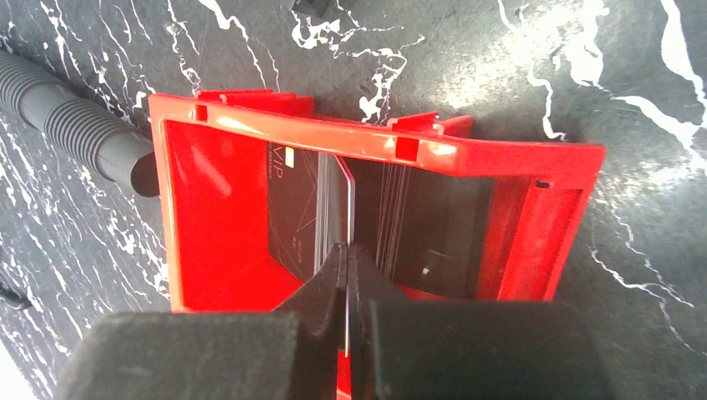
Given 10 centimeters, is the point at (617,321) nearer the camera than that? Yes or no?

No

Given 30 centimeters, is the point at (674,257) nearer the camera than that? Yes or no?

Yes

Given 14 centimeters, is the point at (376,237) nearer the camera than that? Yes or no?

No

